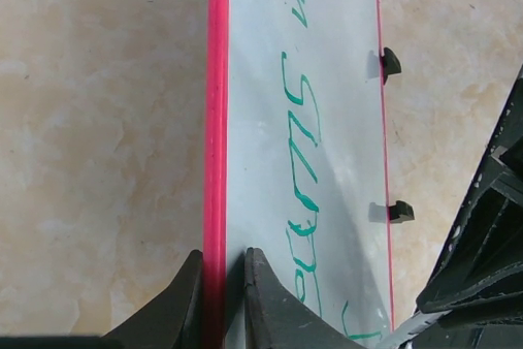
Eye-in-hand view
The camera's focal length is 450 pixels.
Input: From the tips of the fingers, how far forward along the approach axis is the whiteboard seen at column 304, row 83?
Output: around 10.6 cm
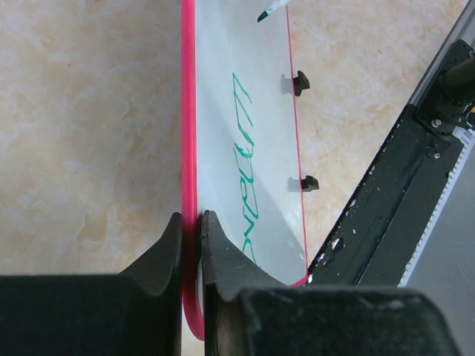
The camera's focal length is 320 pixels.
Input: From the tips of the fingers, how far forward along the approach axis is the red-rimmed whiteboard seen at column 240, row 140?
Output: around 7.6 cm
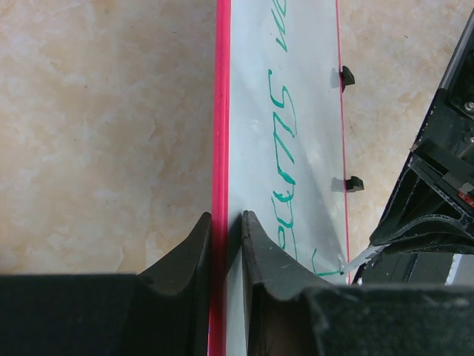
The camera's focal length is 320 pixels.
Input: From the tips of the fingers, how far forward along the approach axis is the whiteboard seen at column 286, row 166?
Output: around 6.0 cm
